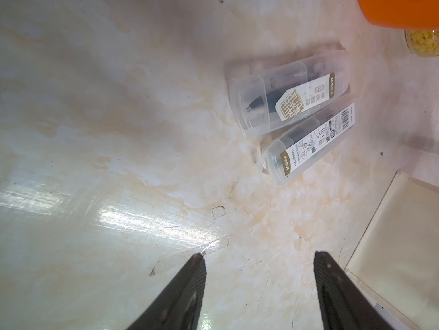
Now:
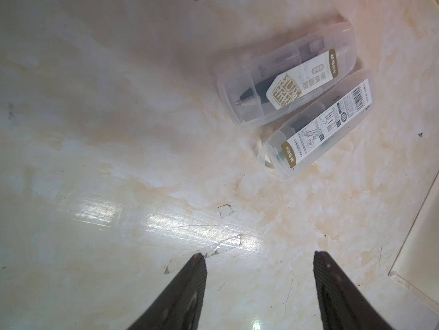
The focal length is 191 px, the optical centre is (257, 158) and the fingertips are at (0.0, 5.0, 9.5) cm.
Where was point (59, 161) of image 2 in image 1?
[48, 149]
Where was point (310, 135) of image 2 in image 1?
[305, 146]
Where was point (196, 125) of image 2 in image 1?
[203, 126]
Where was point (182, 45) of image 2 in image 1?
[202, 45]
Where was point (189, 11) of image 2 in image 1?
[213, 13]
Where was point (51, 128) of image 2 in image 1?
[44, 112]
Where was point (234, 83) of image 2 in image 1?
[247, 90]
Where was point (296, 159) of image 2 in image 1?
[291, 167]
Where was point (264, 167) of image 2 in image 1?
[261, 172]
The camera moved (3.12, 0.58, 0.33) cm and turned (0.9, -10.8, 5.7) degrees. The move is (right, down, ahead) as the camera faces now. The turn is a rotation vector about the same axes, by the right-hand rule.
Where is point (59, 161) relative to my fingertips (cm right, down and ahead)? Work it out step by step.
Same point in image 1: (48, 149)
Lens distortion: small
Corrected for the turn = (48, 149) rotated by (-0.9, 10.8, -5.7) degrees = (114, 169)
Shift in x = 114 − 59 = 55 px
Pixels from centre = 114 − 257 = -143 px
Depth = (focal length × move right − pixels from centre × move ahead) ÷ shift = (191 × 3.12 − (-143) × 0.33) ÷ 55 = (595.92 − (-47.19)) ÷ 55 = 643.11 ÷ 55 = 11.7 cm
Right of the camera = (x − centre x) × depth ÷ focal length = (59 − 257) × 11.7 ÷ 191 = -12.1 cm
Down from the camera = (y − centre y) × depth ÷ focal length = (161 − 158) × 11.7 ÷ 191 = 0.2 cm
From the fingertips = (right, down, depth) − fingertips = (-12.1, 0.2, 11.7) − (0.0, 5.0, 9.5) = (-12.1, -4.8, 2.2) cm
Between the fingers? no
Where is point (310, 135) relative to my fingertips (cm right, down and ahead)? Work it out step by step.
Same point in image 1: (305, 146)
Lens distortion: small
Corrected for the turn = (305, 146) rotated by (-0.9, 10.8, -5.7) degrees = (344, 141)
Shift in x = 344 − 310 = 34 px
Pixels from centre = 344 − 257 = 87 px
Depth = (focal length × move right − pixels from centre × move ahead) ÷ shift = (191 × 3.12 − 87 × 0.33) ÷ 34 = (595.92 − 28.71) ÷ 34 = 567.21 ÷ 34 = 16.7 cm
Right of the camera = (x − centre x) × depth ÷ focal length = (310 − 257) × 16.7 ÷ 191 = 4.6 cm
Down from the camera = (y − centre y) × depth ÷ focal length = (135 − 158) × 16.7 ÷ 191 = -2.0 cm
From the fingertips = (right, down, depth) − fingertips = (4.6, -2.0, 16.7) − (0.0, 5.0, 9.5) = (4.6, -7.0, 7.2) cm
Between the fingers? no
